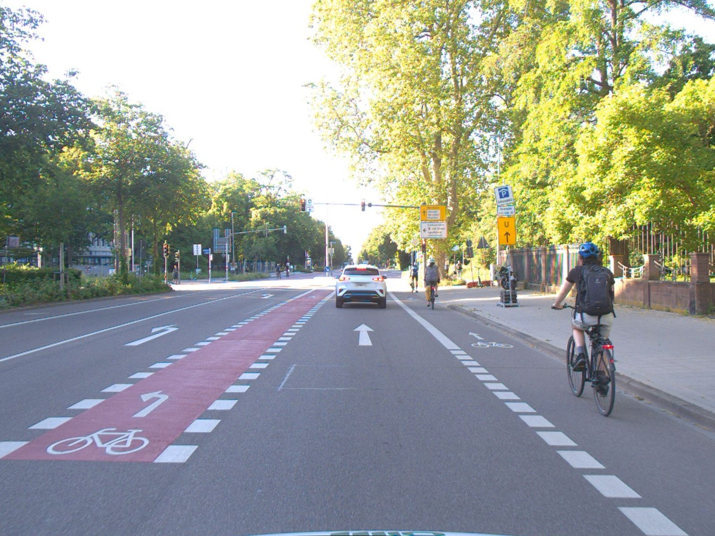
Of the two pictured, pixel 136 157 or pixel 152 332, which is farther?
pixel 136 157

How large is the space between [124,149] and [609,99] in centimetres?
2794

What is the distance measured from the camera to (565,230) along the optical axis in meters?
24.6

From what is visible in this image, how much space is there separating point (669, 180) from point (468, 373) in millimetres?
12602

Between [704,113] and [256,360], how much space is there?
55.5 ft

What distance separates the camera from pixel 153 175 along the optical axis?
41.2 meters

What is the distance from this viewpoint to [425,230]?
49.4 meters

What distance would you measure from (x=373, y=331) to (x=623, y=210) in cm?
956

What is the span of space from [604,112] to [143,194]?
91.4ft

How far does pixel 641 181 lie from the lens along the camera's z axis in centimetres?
2015

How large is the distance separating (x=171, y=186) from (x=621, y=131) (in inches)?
1050

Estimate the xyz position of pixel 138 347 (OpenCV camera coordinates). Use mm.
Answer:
(-3947, 1373, 12966)

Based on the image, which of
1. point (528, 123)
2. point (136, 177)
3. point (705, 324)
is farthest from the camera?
point (136, 177)

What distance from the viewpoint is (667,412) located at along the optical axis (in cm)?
772

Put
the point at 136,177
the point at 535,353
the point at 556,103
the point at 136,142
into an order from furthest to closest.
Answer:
the point at 136,142 → the point at 136,177 → the point at 556,103 → the point at 535,353

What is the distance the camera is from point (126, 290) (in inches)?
1590

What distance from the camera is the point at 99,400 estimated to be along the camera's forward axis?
314 inches

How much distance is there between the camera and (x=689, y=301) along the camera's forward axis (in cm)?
1818

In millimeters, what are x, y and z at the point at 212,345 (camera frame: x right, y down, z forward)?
(-2675, 1368, 13265)

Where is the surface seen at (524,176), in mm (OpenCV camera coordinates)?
(7453, -3909, 32277)

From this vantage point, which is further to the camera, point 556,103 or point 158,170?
point 158,170

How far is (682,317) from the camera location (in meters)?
17.0

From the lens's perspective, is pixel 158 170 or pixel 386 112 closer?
pixel 158 170
